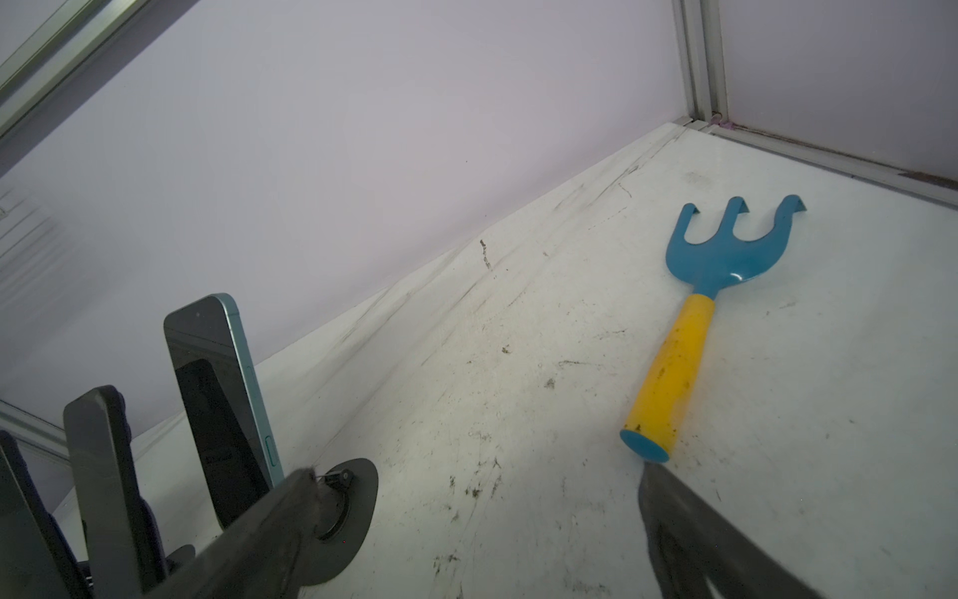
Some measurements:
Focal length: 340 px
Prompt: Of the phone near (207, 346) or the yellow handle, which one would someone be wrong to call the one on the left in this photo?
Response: the yellow handle

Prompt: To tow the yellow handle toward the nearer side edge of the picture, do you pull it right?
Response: yes

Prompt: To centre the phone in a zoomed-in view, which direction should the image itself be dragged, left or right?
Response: right

